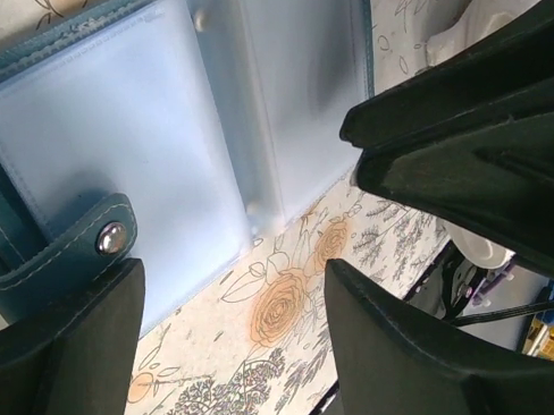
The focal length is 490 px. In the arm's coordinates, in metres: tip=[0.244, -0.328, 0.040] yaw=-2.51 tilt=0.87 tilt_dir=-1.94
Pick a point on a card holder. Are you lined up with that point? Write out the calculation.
Card holder: pixel (168, 104)
Going straight down, the gripper lands at: (193, 239)
Error right in the picture: about -0.007 m
Error up in the picture: about 0.047 m
Picture right, in the arm's axes = (cos(yaw), sin(yaw)) = (cos(-2.51), sin(-2.51)) = (-0.807, -0.590)
Picture up, in the arm's axes = (-sin(yaw), cos(yaw)) = (0.590, -0.807)
Move = error right * picture right + error up * picture up = -0.007 * (-0.807, -0.590) + 0.047 * (0.590, -0.807) = (0.033, -0.034) m
New position = tip + move = (0.244, -0.328) + (0.033, -0.034) = (0.277, -0.362) m
Length of the move = sqrt(0.033^2 + (-0.034)^2) = 0.047 m
Lined up (within 0.02 m)? 0.047 >= 0.02, so no
